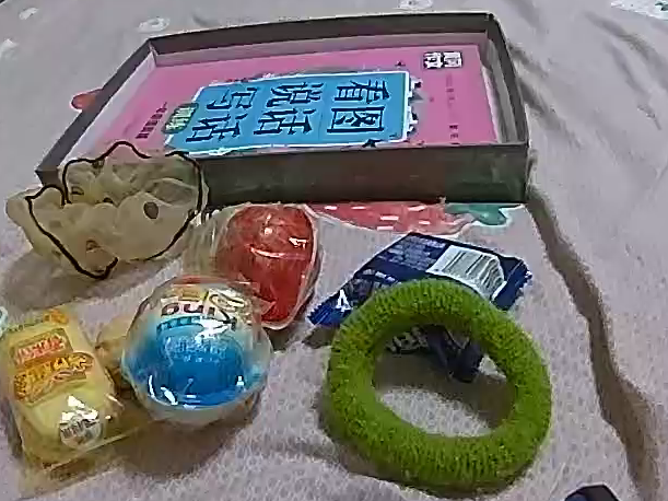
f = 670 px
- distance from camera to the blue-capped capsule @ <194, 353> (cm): 22.3
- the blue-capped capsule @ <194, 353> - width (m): 0.053
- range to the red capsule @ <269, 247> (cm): 27.5
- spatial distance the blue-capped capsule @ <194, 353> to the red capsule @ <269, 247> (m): 0.070
